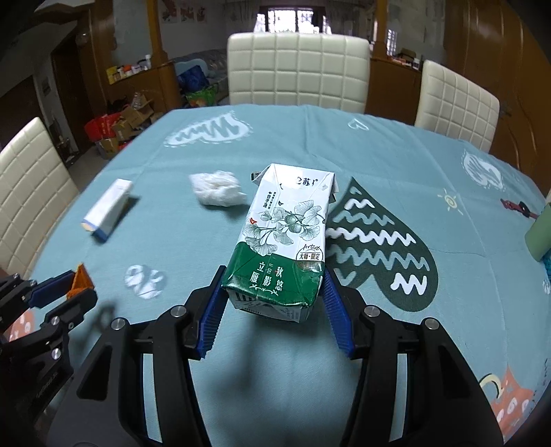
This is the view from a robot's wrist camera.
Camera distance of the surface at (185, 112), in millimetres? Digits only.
459
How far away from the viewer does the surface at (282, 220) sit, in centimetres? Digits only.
12.6
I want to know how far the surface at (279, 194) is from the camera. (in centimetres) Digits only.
13.9
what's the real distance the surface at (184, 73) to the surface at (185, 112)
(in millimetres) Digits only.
2311
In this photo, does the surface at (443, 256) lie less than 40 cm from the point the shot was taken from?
Yes
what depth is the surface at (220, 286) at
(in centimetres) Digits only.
9.8
